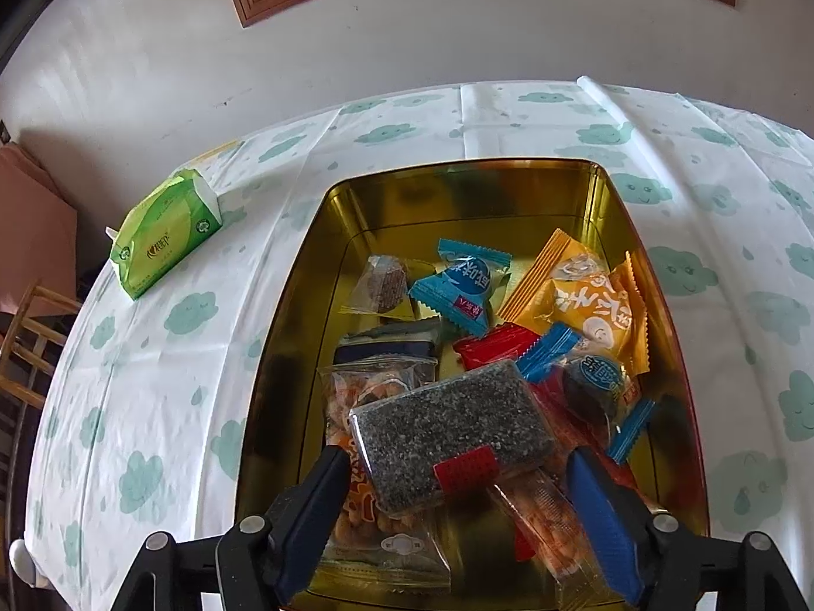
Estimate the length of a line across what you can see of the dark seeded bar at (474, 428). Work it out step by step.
Actual span ≈ 5.7 cm
Edges: (365, 465), (537, 408)
Span in the image = √((537 − 365)² + (465 − 408)²) = 181 px
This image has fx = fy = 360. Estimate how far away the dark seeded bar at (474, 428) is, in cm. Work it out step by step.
Distance = focal length × actual span ÷ span in the image = 360 × 5.7 ÷ 181 = 11.3 cm
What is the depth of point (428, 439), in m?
0.107
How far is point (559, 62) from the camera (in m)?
0.792
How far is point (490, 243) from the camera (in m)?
0.227
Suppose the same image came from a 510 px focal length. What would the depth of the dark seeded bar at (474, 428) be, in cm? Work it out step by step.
Distance = focal length × actual span ÷ span in the image = 510 × 5.7 ÷ 181 = 16.1 cm
